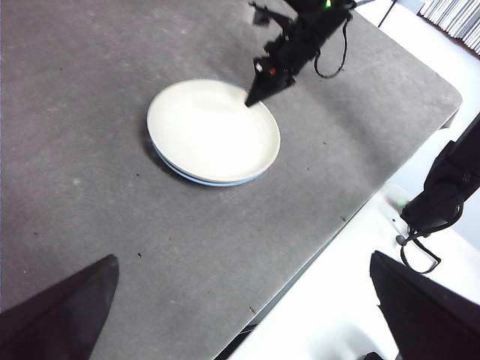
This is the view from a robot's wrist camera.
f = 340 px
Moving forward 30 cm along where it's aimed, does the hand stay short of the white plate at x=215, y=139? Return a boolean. True
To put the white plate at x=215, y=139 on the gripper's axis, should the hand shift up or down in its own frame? Down
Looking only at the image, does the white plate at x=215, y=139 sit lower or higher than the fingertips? Higher
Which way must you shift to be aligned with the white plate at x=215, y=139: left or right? left
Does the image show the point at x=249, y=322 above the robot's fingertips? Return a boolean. False
